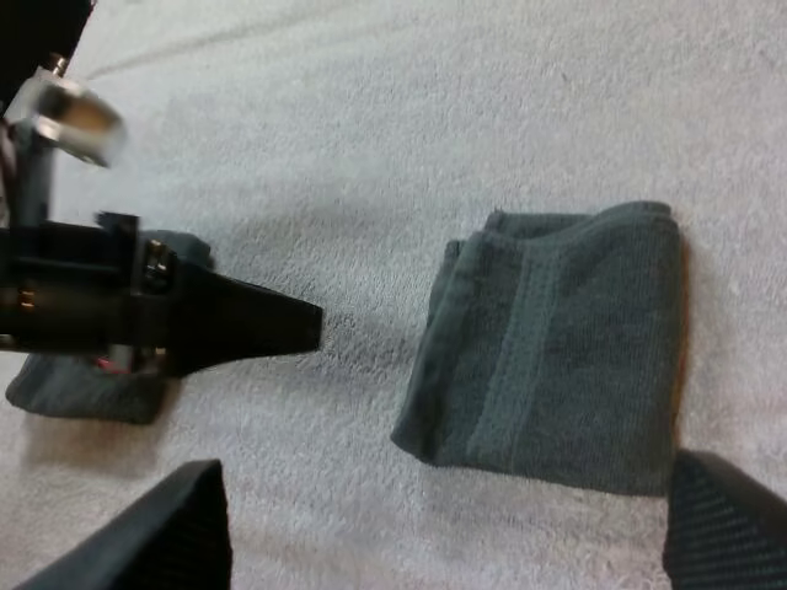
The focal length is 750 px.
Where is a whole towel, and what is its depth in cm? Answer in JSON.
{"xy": [545, 371], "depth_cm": 39.2}
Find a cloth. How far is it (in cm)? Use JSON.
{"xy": [326, 138], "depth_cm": 53.7}
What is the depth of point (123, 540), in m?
0.086
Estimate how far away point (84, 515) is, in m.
0.515
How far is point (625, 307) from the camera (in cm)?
38.1
